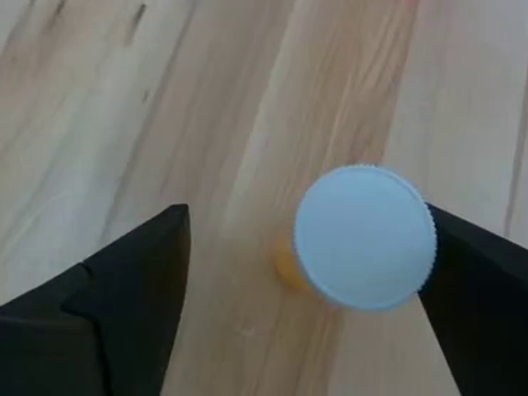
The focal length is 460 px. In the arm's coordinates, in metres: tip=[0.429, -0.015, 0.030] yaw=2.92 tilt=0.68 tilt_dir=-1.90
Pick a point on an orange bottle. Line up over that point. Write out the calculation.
Orange bottle: pixel (362, 238)
Where the gripper would land: (297, 224)
Error right in the picture ≈ 0.007 m
Error up in the picture ≈ -0.007 m
Picture right, in the arm's axes = (cos(yaw), sin(yaw)) = (cos(2.92), sin(2.92)) = (-0.976, 0.220)
Picture up, in the arm's axes = (-sin(yaw), cos(yaw)) = (-0.220, -0.976)
Move = error right * picture right + error up * picture up = 0.007 * (-0.976, 0.220) + (-0.007) * (-0.220, -0.976) = (-0.005, 0.008) m
New position = tip + move = (0.429, -0.015) + (-0.005, 0.008) = (0.424, -0.007) m
Distance to move = sqrt((-0.005)^2 + 0.008^2) = 0.009 m
Already lined up (within 0.02 m)? 0.009 < 0.02, so yes
